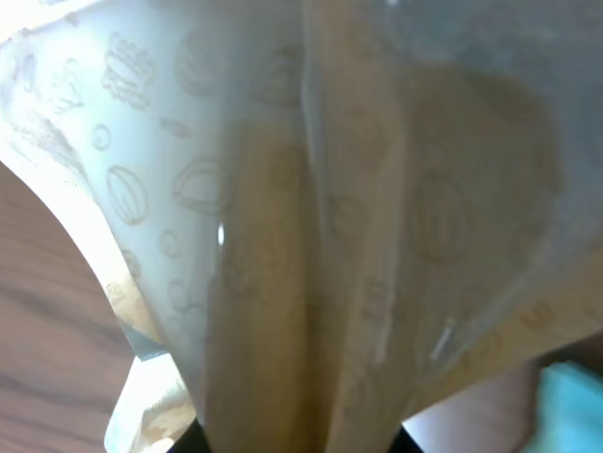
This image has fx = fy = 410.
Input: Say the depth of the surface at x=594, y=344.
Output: That's 7.1 inches.
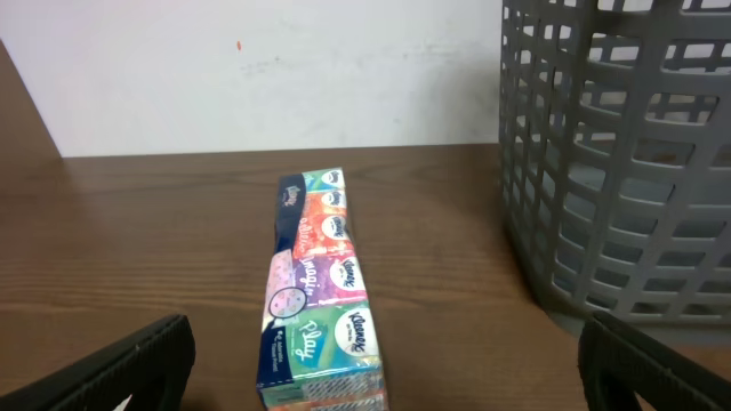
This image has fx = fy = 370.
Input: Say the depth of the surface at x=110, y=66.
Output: That's 22.4 inches.
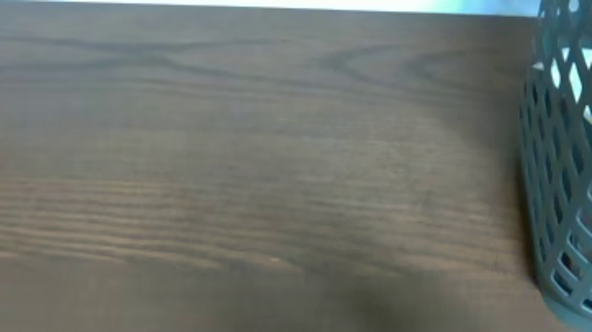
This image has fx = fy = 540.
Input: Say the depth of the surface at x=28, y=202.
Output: That's 18.2 inches.
